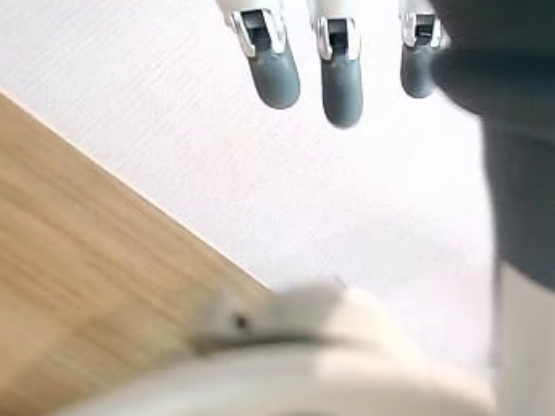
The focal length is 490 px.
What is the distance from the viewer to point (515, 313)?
0.247 ft

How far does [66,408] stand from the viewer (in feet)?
0.340

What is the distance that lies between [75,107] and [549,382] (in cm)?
12.3

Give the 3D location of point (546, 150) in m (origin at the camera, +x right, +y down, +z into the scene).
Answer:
(0.034, -0.007, 0.057)

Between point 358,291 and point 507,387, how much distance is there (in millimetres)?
83

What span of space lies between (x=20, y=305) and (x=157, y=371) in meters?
0.029

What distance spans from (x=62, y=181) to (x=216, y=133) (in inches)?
2.02

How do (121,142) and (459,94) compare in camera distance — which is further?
(121,142)

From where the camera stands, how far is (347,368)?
4.55 inches

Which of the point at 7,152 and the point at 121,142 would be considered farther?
the point at 121,142

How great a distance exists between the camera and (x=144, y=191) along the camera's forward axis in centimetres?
13.9

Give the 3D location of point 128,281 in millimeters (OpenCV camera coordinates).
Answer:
(-29, 14, 107)

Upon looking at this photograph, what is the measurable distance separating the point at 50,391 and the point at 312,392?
5.0cm

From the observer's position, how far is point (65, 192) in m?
0.102

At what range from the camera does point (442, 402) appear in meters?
0.110

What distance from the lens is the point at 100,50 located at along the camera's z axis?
0.445ft

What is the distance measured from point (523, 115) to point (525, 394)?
0.149 feet

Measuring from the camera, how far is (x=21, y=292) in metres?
0.098

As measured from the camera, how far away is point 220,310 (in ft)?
0.382

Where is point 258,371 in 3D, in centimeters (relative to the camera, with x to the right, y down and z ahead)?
(-0.3, 3.6, 11.4)

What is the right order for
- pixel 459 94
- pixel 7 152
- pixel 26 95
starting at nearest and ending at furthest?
1. pixel 459 94
2. pixel 7 152
3. pixel 26 95

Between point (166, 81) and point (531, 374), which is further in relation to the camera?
point (166, 81)

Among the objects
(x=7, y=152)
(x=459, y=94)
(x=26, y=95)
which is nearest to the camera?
(x=459, y=94)
